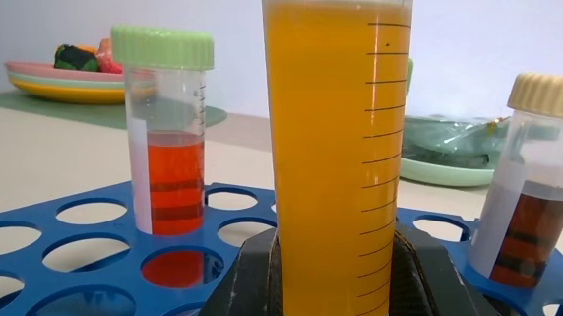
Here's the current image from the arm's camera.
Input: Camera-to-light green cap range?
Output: 5.5 inches
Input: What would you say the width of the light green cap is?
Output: 0.5 inches
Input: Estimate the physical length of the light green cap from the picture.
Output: 1.4 inches
